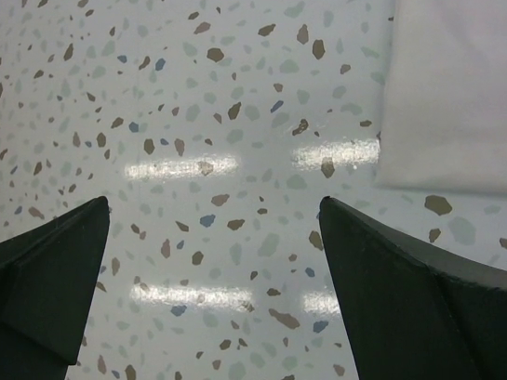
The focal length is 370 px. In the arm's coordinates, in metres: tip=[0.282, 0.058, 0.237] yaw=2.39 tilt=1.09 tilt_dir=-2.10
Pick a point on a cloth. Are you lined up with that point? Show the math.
Cloth: pixel (444, 129)
Spot straight below the gripper: (307, 215)
Offset right in the image ≈ 0.115 m
Offset up in the image ≈ 0.064 m
Image right, in the arm's axes = (cos(yaw), sin(yaw)) = (cos(2.39), sin(2.39)) = (-0.731, 0.683)
Image up, in the arm's axes = (-sin(yaw), cos(yaw)) = (-0.683, -0.731)
Move = offset right × image right + offset up × image up = 0.115 × (-0.731, 0.683) + 0.064 × (-0.683, -0.731) = (-0.128, 0.032) m
New position = tip + move = (0.282, 0.058) + (-0.128, 0.032) = (0.154, 0.090) m
Length of the move = √((-0.128)² + 0.032²) = 0.132 m
Lined up (within 0.02 m)? 0.132 ≥ 0.02, so no
